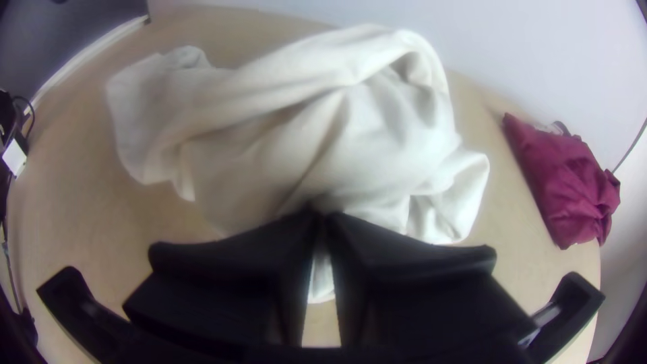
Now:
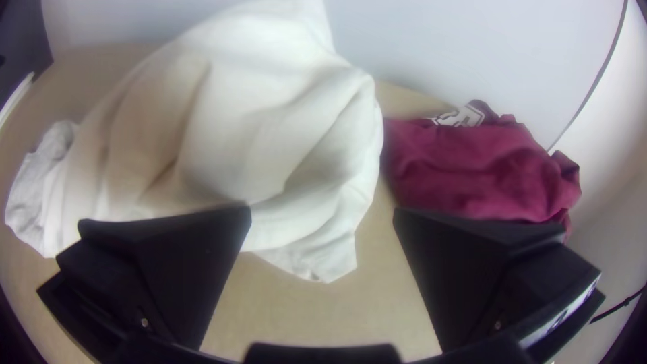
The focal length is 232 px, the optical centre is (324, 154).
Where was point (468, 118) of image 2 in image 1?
[553, 132]
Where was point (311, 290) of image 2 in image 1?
[488, 198]
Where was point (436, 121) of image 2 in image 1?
[535, 127]
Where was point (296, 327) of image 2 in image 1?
[483, 218]
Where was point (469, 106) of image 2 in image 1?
[554, 124]
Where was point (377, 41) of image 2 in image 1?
[493, 65]
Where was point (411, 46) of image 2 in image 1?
[516, 74]
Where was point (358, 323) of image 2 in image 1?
[510, 224]
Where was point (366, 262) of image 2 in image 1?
[510, 191]
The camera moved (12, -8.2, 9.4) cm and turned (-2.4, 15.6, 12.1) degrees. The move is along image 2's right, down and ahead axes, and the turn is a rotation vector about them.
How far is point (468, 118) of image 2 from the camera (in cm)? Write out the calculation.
Same point in image 1: (553, 132)
Lens distortion: too large to triangulate
Depth ≈ 25.7 cm
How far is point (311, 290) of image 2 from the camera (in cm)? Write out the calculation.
Same point in image 1: (488, 198)
Lens distortion: too large to triangulate
Depth ≈ 13.0 cm
